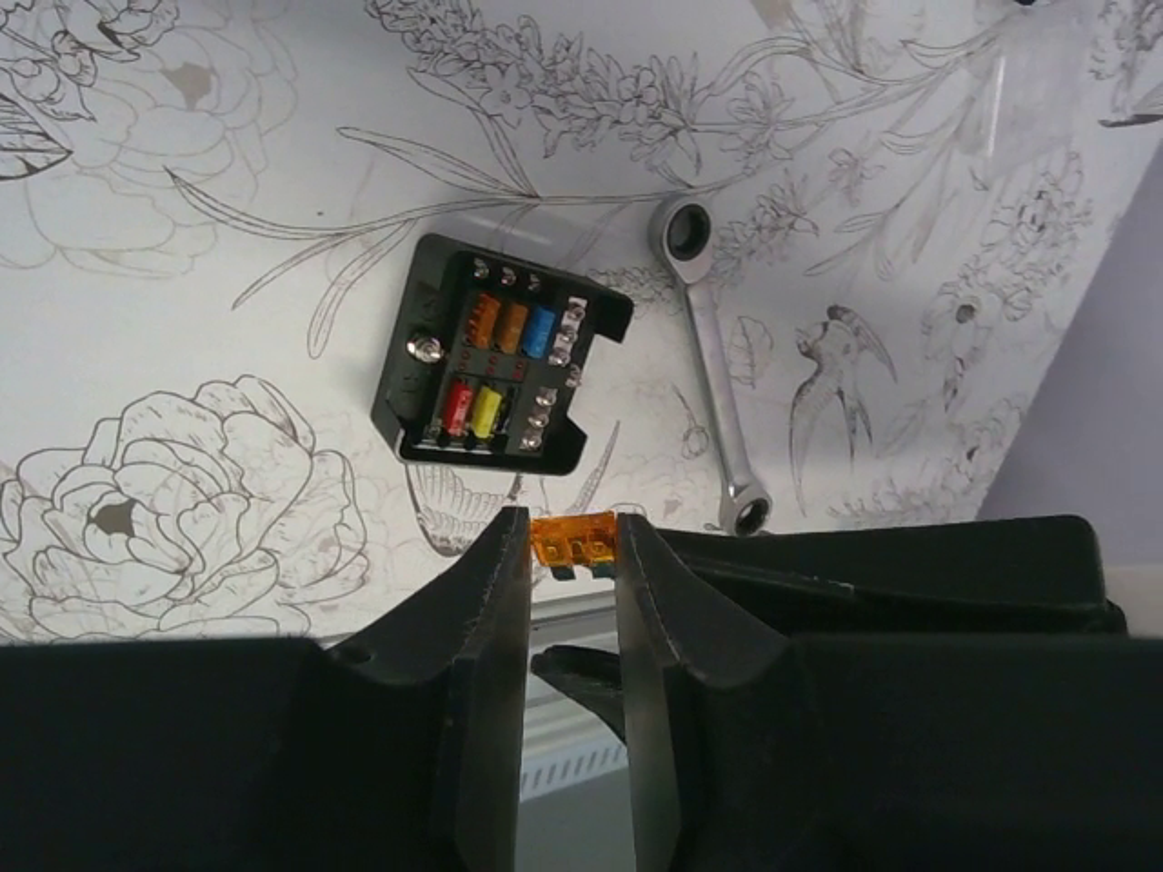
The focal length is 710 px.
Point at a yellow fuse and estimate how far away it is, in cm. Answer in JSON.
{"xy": [486, 407], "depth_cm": 28.6}
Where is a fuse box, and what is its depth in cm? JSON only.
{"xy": [495, 331], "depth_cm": 28.2}
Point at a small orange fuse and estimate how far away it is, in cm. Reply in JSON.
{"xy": [575, 540], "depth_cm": 15.0}
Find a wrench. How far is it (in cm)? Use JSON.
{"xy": [680, 226], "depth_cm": 33.6}
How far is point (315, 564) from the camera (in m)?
0.31
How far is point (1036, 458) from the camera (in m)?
0.65
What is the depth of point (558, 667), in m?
0.16
